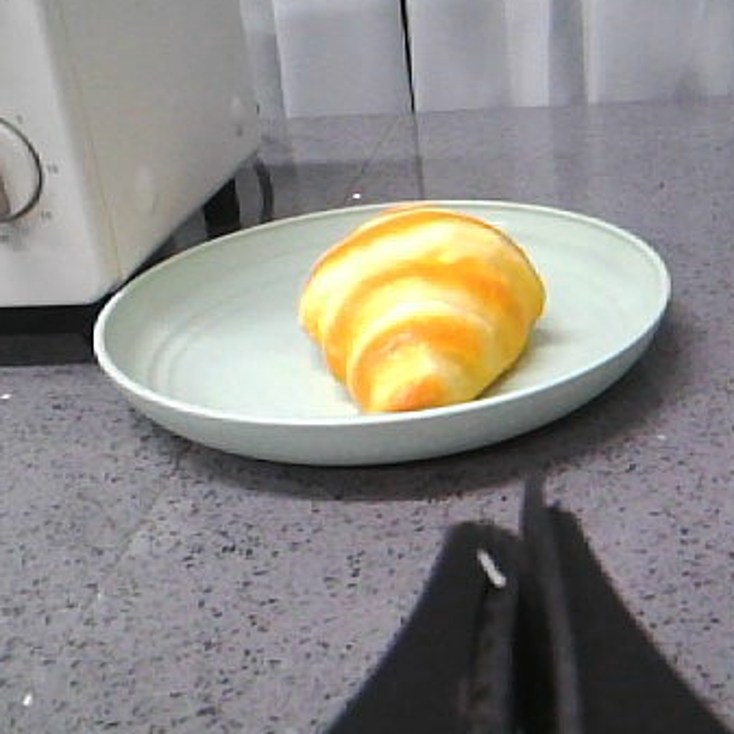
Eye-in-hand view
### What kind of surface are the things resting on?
They are on a grey, speckled countertop that looks like stone.

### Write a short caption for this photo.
A golden croissant-shaped bread rests on a pale green plate.

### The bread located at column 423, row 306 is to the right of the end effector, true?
nope

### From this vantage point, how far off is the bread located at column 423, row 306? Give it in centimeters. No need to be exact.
33 cm

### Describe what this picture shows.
A yellow and orange croissant-shaped bread sits on a pale green plate on a speckled grey counter, with a white appliance with a dial to the left and dark gripper fingers in the foreground.

